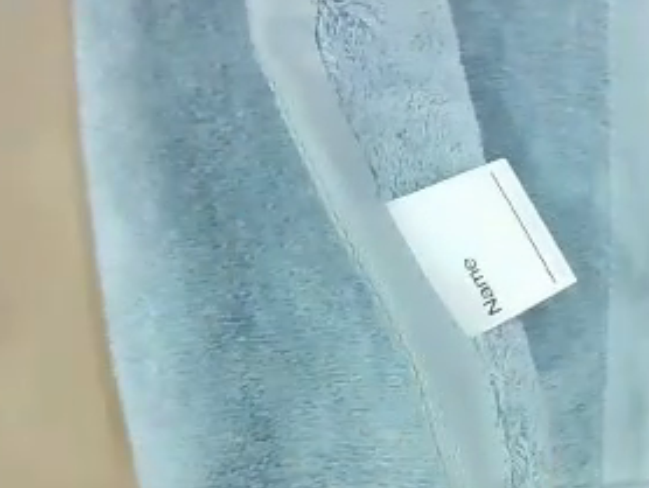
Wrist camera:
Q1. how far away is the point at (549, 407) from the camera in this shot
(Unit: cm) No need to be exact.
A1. 23 cm

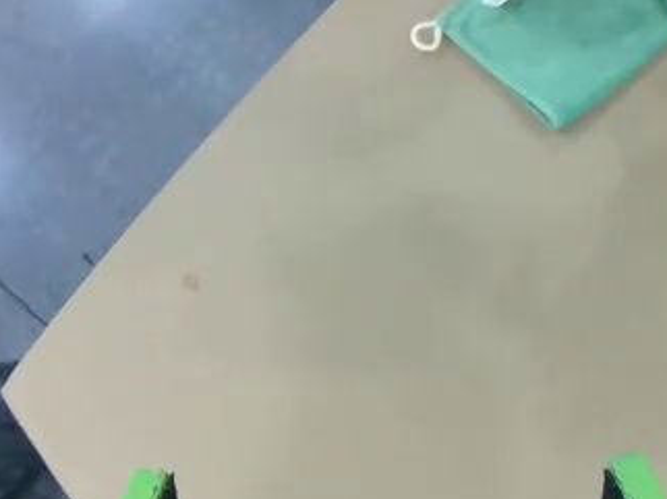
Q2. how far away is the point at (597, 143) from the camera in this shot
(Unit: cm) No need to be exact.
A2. 64 cm

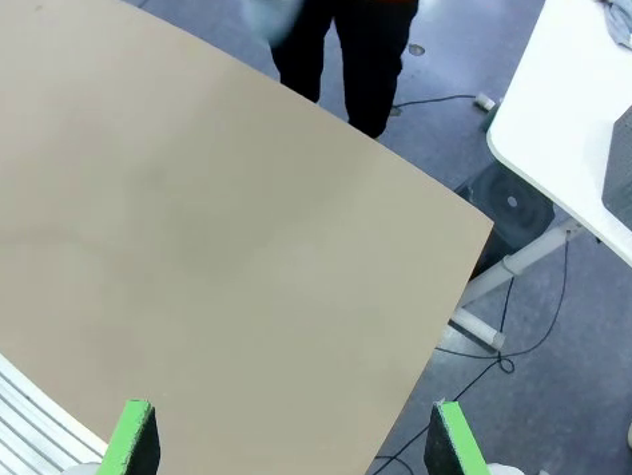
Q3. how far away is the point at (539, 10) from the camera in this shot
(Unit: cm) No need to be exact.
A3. 257 cm

